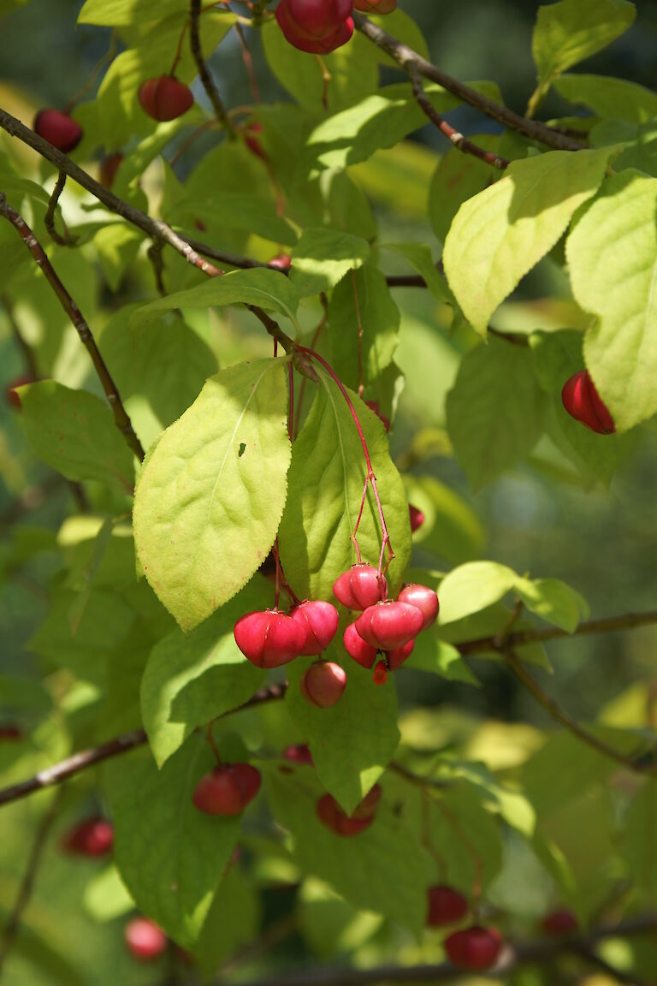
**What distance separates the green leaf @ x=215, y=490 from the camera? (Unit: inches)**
12.8 inches

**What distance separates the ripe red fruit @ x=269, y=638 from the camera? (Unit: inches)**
13.5 inches

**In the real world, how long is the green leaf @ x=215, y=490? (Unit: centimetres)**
5.7 centimetres

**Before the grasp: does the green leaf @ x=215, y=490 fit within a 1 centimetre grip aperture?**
No

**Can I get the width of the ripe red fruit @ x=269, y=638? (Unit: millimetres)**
16 millimetres

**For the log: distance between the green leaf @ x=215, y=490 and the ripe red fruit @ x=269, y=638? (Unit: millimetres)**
40 millimetres

